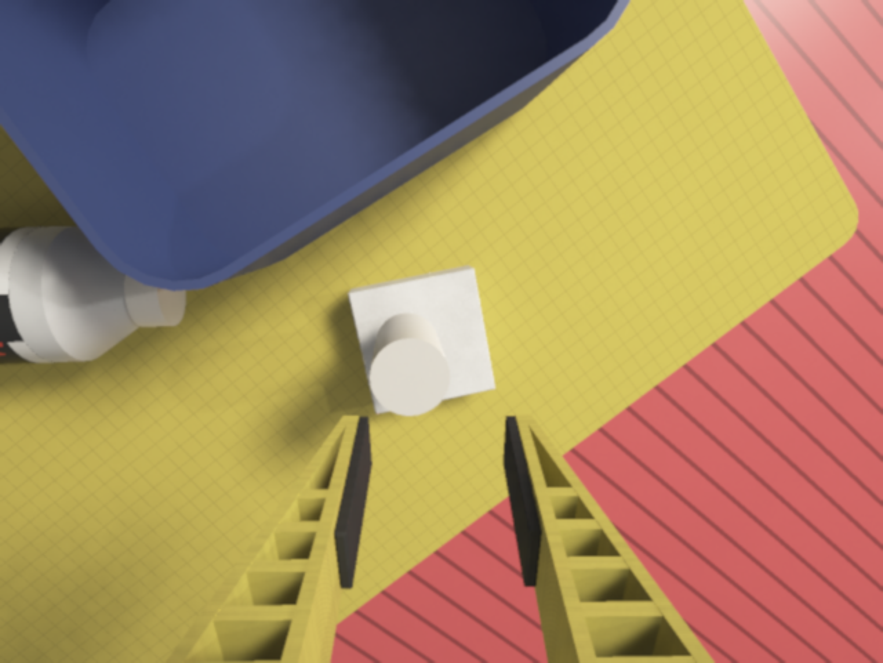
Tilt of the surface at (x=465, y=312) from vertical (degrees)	90 deg
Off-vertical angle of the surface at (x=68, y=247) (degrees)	29 deg
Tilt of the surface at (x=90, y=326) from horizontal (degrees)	45 deg
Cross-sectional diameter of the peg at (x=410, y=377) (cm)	3 centimeters
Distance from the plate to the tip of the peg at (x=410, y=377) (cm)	6 centimeters
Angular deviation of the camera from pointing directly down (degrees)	12 deg
